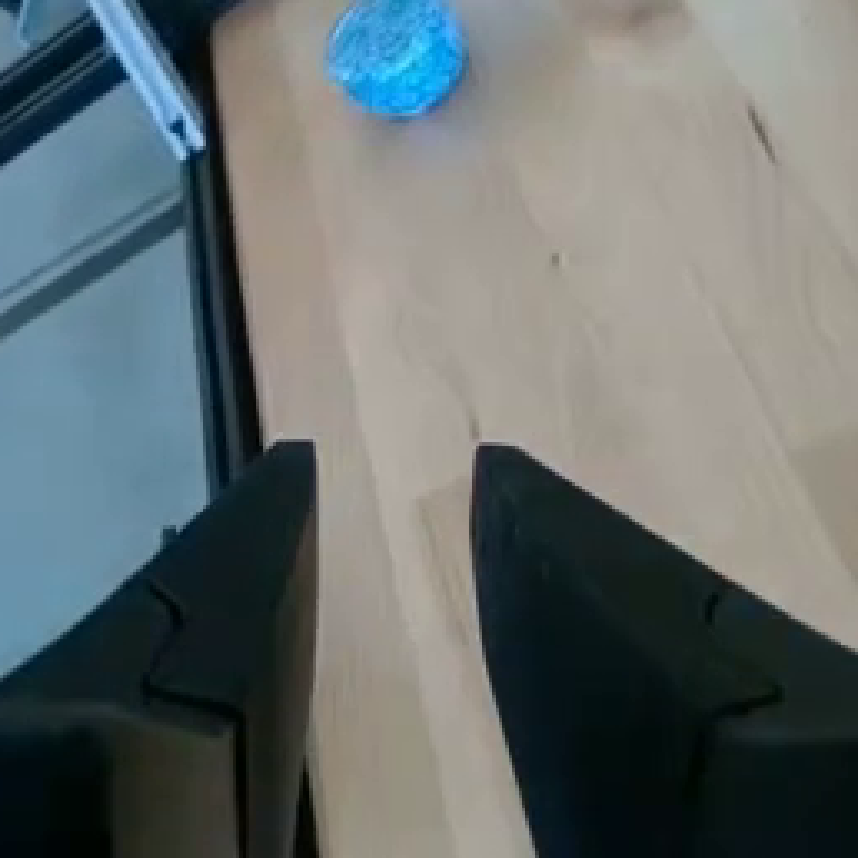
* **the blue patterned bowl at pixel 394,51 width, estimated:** 0.058 metres.
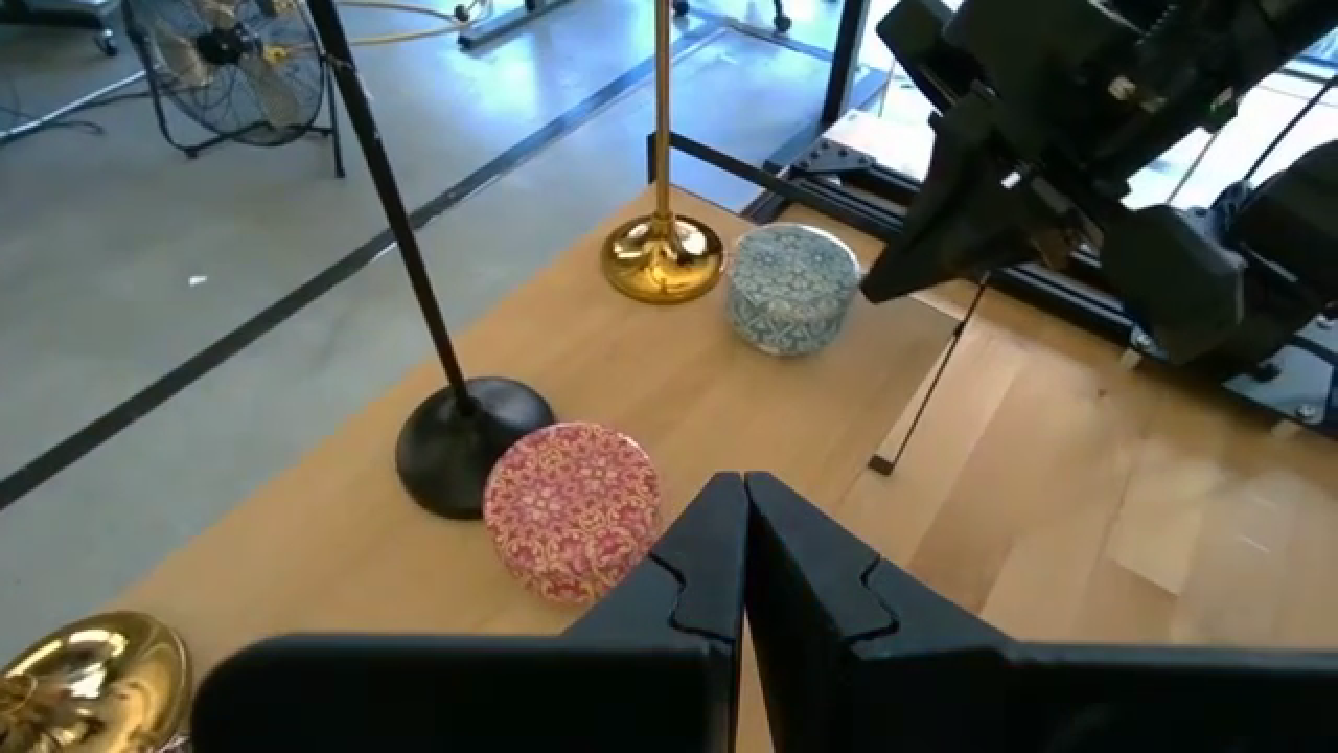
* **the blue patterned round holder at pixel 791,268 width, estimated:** 0.055 metres.
